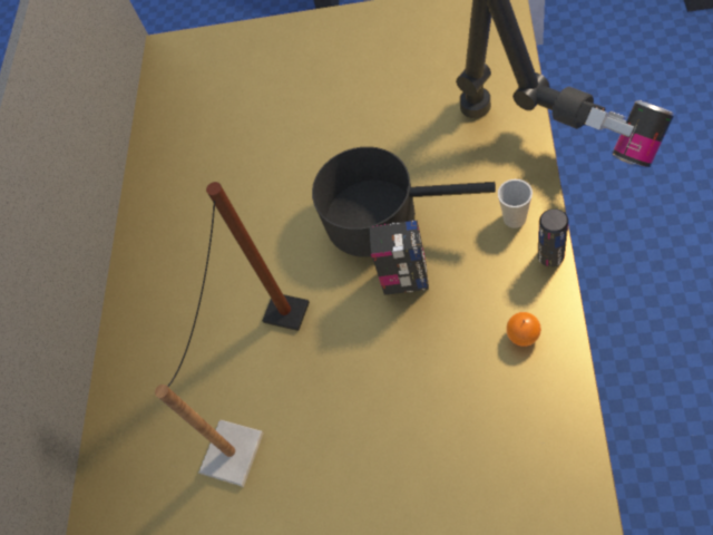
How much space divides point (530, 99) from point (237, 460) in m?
0.901

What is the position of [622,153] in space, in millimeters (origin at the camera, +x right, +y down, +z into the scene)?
(493, -212, 1442)

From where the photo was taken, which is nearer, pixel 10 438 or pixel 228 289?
pixel 10 438

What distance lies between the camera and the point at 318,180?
1589 mm

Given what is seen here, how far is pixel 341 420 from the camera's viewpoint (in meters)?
1.440

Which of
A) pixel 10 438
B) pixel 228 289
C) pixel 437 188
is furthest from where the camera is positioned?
pixel 228 289

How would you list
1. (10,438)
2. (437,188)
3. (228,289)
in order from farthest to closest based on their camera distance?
(228,289)
(437,188)
(10,438)

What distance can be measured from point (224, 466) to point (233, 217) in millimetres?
480

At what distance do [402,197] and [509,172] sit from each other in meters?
0.232

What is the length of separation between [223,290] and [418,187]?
461mm

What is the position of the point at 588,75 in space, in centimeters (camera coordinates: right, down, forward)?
(82.0, -67.9, 274.4)

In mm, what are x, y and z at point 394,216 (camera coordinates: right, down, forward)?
(75, -99, 1509)

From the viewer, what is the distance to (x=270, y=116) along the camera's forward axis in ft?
6.025

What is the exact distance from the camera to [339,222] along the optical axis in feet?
5.416

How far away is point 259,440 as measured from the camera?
1.439m

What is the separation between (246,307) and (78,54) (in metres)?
0.660

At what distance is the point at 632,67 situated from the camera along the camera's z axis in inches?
107.37

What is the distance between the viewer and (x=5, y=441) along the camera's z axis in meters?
1.276

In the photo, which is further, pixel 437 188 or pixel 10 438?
pixel 437 188

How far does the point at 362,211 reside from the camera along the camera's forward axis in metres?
1.654

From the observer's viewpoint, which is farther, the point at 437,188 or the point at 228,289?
the point at 228,289

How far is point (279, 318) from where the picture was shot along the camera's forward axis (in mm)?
1552

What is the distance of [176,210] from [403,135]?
53.9 centimetres
